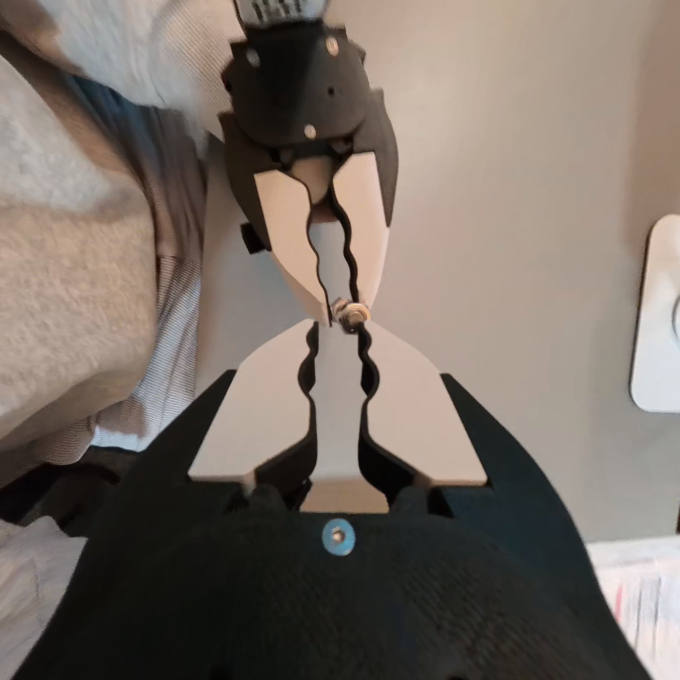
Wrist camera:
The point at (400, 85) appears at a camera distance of 10.9 in.
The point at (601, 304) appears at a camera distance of 12.8 in.
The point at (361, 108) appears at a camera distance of 5.9 in.
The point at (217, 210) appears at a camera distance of 10.2 in.
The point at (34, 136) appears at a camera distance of 6.3 in.
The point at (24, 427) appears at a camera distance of 8.7 in.
